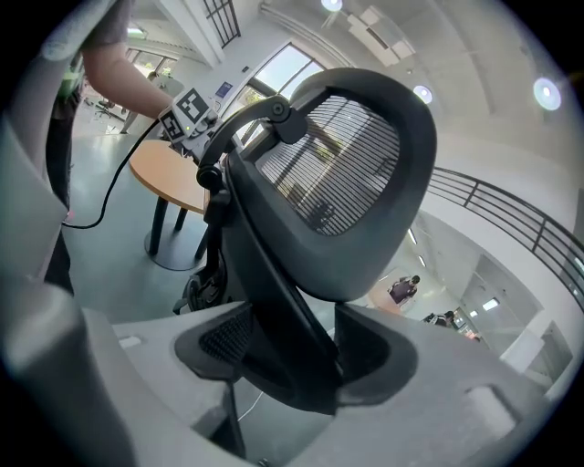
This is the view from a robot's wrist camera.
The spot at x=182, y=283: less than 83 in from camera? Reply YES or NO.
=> YES
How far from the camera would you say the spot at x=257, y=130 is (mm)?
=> 3306
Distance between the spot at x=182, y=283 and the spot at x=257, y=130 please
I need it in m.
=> 4.091
